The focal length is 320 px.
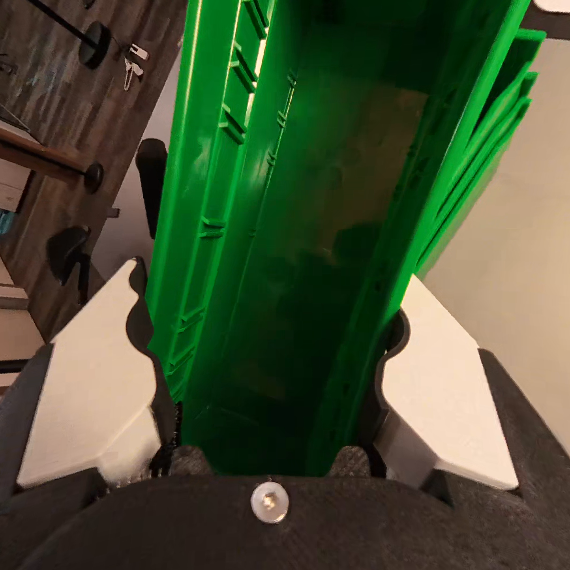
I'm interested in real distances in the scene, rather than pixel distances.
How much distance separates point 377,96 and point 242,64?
0.084 metres

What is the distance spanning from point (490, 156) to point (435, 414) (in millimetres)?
230

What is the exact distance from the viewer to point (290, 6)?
15.1 centimetres

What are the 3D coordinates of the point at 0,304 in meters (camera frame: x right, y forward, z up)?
(-2.516, 2.687, -0.168)

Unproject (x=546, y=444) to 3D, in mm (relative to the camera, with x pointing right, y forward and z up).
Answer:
(52, 67, -32)

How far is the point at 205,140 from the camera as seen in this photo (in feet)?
0.409

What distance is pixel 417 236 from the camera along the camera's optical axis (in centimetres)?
9.6

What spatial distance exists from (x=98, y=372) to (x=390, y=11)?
21.0 cm

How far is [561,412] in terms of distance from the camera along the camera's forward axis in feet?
0.899

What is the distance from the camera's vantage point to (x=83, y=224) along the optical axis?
97.74 inches

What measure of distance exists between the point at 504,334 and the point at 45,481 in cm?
34.4

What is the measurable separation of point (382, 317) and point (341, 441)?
58 millimetres

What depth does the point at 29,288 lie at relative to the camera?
2.872 meters

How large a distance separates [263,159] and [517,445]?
165 millimetres

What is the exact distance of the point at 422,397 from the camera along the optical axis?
7.4 centimetres

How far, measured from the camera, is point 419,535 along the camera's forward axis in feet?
0.160

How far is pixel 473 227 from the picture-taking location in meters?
0.324

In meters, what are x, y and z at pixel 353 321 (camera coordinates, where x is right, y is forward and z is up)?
(0.039, 0.188, -0.021)
